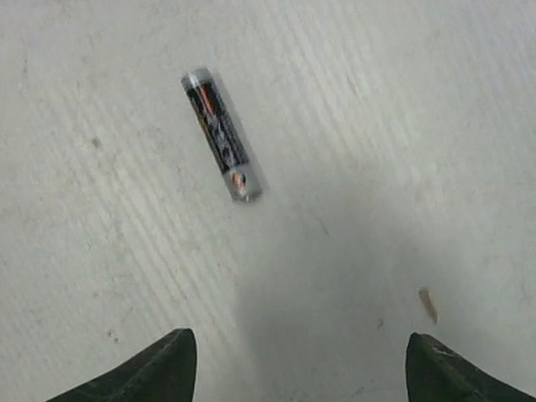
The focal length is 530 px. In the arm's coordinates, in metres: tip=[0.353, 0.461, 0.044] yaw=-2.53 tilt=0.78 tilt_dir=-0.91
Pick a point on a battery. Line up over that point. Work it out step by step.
Battery: pixel (228, 151)
Where the gripper would land: (304, 325)
Gap right in the image ≈ -0.024 m
Gap up in the image ≈ 0.057 m
Image right, in the arm's axes = (cos(yaw), sin(yaw)) = (cos(-2.53), sin(-2.53)) = (-0.819, -0.574)
Image up, in the arm's axes = (-sin(yaw), cos(yaw)) = (0.574, -0.819)
Move = gap right × image right + gap up × image up = -0.024 × (-0.819, -0.574) + 0.057 × (0.574, -0.819) = (0.052, -0.033) m
Goal = tip + move = (0.353, 0.461) + (0.052, -0.033) = (0.405, 0.428) m
Distance to move = √(0.052² + (-0.033)²) = 0.062 m
Already lined up (within 0.02 m)? 0.062 ≥ 0.02, so no
